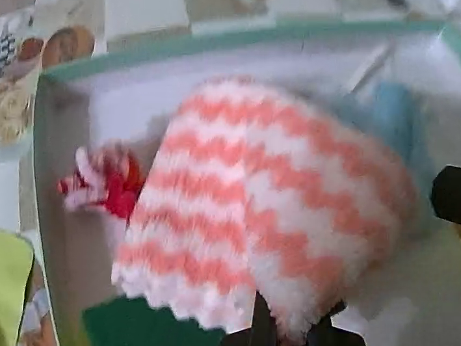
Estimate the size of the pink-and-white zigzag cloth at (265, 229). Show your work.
True size ~ 8.1 cm
Edge pixels: (222, 327), (318, 109)
Size in the image = sqrt((318 - 222)**2 + (327 - 109)**2) = 238 px
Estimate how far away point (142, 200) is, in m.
0.15
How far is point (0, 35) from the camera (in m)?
0.24
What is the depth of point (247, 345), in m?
0.09
